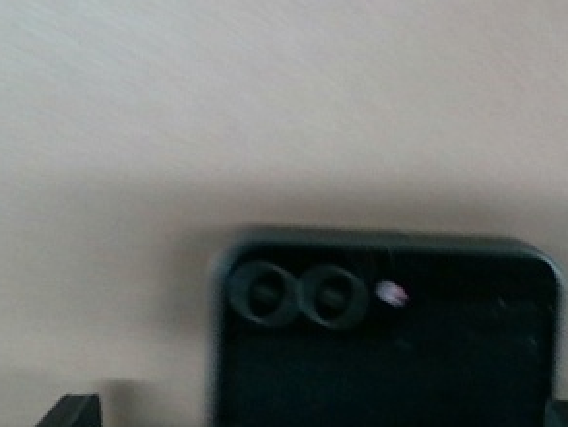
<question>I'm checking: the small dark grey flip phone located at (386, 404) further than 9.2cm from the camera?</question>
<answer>Yep</answer>
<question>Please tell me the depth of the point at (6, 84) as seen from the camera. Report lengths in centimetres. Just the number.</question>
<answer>16.3</answer>
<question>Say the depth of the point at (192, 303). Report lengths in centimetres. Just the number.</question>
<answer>16.9</answer>
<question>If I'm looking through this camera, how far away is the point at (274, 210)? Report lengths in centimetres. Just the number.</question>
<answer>16.6</answer>
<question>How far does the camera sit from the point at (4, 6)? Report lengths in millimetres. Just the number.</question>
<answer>161</answer>
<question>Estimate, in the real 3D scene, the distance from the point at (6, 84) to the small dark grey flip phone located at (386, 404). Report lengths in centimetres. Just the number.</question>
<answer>10.2</answer>
